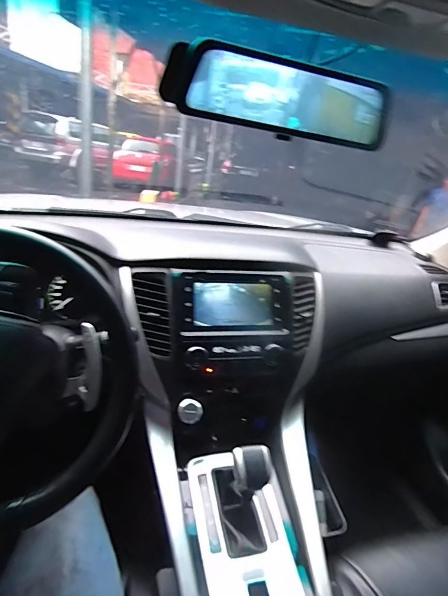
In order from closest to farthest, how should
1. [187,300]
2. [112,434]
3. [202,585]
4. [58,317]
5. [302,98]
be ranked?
[302,98] → [112,434] → [202,585] → [187,300] → [58,317]

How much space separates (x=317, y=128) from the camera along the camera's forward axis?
44.2 cm

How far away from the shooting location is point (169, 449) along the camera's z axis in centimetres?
68.5

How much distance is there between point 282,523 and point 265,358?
280 millimetres

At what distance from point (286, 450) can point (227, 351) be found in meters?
0.222

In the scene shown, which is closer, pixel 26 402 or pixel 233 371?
pixel 26 402

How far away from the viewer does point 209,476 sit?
69.2 cm

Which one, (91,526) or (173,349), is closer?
(91,526)

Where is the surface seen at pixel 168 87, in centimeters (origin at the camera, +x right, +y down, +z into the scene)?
(-5.8, -22.1, 39.1)

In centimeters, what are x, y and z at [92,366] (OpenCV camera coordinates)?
(-19.4, 10.1, 55.0)

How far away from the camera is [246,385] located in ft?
2.335

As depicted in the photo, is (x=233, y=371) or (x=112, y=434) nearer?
(x=112, y=434)

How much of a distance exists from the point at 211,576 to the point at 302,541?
159 millimetres

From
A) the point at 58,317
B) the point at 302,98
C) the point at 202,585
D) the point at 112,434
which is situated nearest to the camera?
the point at 302,98

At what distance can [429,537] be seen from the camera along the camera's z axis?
28.36 inches

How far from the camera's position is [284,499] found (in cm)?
66.1

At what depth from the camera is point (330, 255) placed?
3.055 feet

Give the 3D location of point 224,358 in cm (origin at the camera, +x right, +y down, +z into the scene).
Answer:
(0.1, 11.3, 69.7)

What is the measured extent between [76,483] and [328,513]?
1.821ft

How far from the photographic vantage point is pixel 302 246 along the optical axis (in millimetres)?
944

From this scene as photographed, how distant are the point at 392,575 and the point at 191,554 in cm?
37.1

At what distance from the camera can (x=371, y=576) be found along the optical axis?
2.168ft

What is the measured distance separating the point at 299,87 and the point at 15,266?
0.395 m
